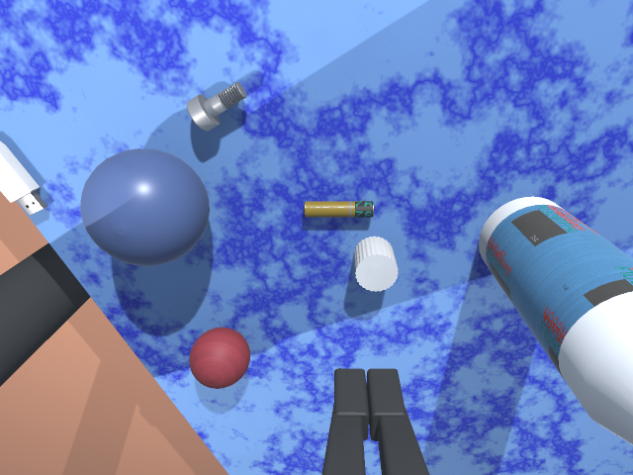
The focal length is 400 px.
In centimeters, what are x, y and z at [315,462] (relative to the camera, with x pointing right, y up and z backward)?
(-0.1, -20.9, -37.4)

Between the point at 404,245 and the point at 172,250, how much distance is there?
14.8 cm

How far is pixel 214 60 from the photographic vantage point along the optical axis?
233 mm

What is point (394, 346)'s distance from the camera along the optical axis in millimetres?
313

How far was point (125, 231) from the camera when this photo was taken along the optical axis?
0.206 meters

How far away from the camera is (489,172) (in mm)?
251

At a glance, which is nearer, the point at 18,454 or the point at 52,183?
the point at 52,183

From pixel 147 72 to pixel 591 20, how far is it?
249 millimetres

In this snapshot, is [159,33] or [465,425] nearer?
[159,33]

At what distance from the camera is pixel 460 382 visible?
325 millimetres

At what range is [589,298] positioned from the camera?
164 mm

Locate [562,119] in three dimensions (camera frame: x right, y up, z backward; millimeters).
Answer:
(147, 71, -235)

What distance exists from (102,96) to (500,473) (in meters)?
0.445

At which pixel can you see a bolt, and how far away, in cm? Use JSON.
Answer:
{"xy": [214, 106], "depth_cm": 22.9}

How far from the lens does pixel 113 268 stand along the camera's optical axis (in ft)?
0.969

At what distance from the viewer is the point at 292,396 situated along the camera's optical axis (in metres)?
0.340

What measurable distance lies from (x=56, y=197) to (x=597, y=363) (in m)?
0.313

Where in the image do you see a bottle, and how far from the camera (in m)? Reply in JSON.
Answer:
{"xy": [626, 340], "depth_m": 0.142}

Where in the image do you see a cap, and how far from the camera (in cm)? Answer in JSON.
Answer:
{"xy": [375, 264], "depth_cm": 25.2}

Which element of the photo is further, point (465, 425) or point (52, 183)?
point (465, 425)

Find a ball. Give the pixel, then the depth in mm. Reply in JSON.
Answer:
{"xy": [144, 207], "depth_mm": 205}

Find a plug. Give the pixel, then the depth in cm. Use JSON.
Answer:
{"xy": [8, 174], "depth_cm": 25.9}

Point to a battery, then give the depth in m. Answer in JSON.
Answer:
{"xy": [338, 209], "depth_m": 0.256}
